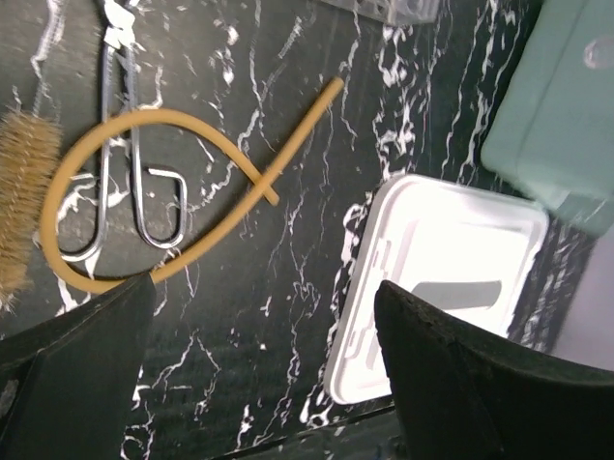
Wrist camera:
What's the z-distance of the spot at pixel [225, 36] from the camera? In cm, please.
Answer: Approximately 23.2 centimetres
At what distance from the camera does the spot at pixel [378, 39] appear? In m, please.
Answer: Approximately 0.300 metres
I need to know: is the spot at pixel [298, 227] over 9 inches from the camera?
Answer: Yes
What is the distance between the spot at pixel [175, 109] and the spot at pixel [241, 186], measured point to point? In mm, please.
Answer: Approximately 63 millimetres
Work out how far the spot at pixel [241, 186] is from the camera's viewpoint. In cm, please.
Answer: Approximately 26.6 centimetres
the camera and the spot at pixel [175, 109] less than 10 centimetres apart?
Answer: No
